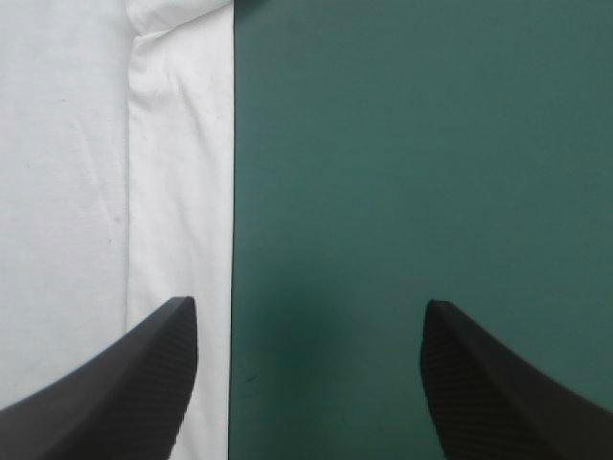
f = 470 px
The gap from the gripper tips to the teal-green cover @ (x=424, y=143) is around 0.245 m.
